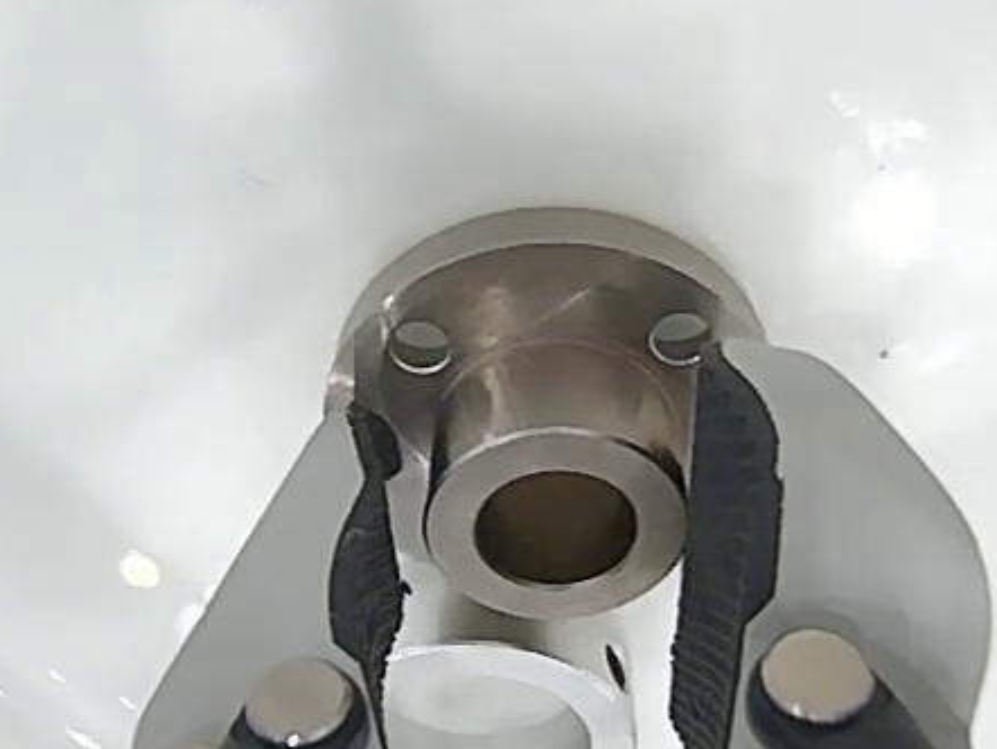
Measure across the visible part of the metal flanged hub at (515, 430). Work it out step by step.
Real span ≈ 4.6 cm
Endpoints: (459, 586), (595, 213)
Span in pixels = √((595 − 459)² + (586 − 213)²) = 397 px
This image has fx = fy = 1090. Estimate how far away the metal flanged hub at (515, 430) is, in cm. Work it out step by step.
Depth = focal length × real span / span in pixels = 1090 × 4.6 / 397 = 12.6 cm
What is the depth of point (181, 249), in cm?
12.5
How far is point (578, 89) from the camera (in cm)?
11.4
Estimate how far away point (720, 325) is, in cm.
12.5
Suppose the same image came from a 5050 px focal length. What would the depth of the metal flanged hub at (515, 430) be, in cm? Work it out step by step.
Depth = focal length × real span / span in pixels = 5050 × 4.6 / 397 = 58.5 cm
